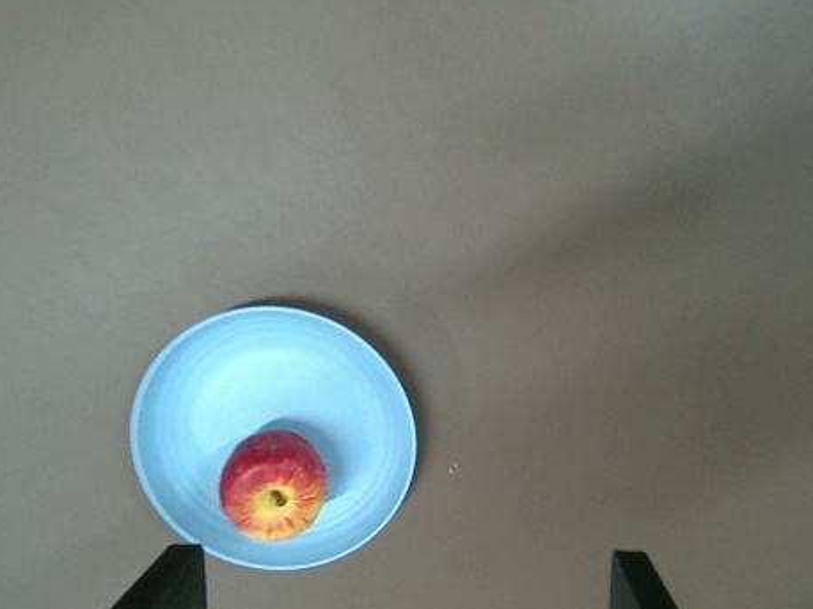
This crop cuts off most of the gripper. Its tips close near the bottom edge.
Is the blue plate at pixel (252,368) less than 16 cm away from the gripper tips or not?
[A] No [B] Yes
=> [A]
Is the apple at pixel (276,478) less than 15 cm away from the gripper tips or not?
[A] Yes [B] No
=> [B]
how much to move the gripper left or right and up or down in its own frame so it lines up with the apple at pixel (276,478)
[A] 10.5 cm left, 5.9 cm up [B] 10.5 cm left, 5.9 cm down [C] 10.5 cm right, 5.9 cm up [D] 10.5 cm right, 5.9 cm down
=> [B]
